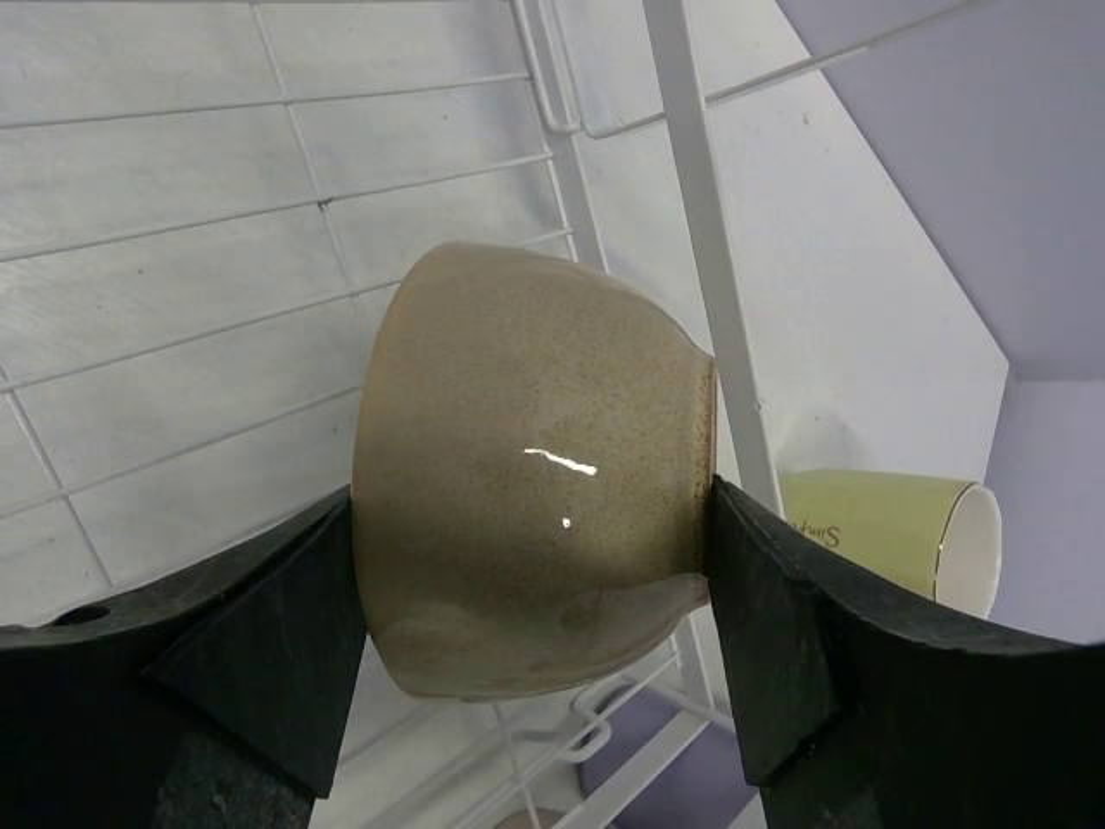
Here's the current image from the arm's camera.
Input: Could you check if the grid is to the left or right of the cream-beige speckled bowl at (518, 501) in this image?
[a] left
[b] right
Output: [a]
Input: With the grid as the fixed target, is the cream-beige speckled bowl at (518, 501) moved down or up in the image?
[a] up
[b] down
Output: [a]
Input: Using the grid as the baseline, is the cream-beige speckled bowl at (518, 501) farther from the camera or closer to it?
[a] closer
[b] farther
Output: [a]
Input: Estimate the width of the cream-beige speckled bowl at (518, 501): is it above 10cm?
[a] Yes
[b] No
Output: [b]
